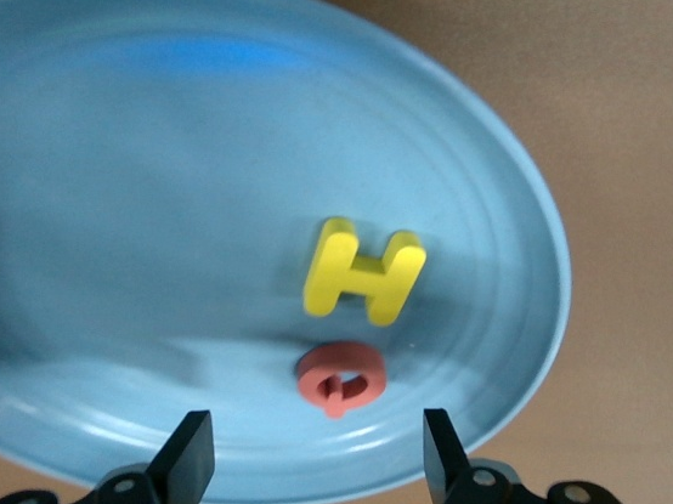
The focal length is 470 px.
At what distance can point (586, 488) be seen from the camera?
0.099m

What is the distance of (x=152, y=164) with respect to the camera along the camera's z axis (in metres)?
0.120

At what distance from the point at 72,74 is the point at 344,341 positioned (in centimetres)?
10.9

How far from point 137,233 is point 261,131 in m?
0.049

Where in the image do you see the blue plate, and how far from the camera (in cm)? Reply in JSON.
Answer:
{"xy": [140, 203], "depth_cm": 12.7}

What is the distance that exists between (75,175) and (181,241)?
0.031m

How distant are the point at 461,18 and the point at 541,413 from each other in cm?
16.7

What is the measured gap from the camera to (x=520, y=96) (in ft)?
0.373

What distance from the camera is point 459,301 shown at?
0.482 ft

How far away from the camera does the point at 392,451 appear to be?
0.184 m

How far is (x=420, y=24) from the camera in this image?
0.339ft

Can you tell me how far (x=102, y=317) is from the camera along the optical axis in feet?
0.500

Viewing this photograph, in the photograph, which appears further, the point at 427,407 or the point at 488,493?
the point at 427,407

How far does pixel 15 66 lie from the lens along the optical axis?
9.8 cm

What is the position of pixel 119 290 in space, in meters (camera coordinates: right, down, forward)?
(-0.067, 0.012, 0.146)

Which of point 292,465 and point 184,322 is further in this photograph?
point 292,465

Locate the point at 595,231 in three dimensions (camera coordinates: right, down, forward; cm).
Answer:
(7.8, -0.6, 13.9)
